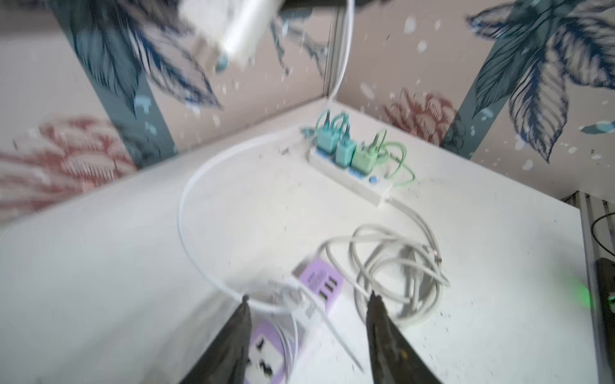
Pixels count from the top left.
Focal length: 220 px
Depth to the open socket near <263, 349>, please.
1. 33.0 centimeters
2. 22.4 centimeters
2

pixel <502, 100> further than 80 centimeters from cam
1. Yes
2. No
2

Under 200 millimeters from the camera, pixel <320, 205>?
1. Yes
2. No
2

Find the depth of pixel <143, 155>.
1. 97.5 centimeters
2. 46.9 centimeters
2

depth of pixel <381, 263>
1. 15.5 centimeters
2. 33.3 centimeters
2

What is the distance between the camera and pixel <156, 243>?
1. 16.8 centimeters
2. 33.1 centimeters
2

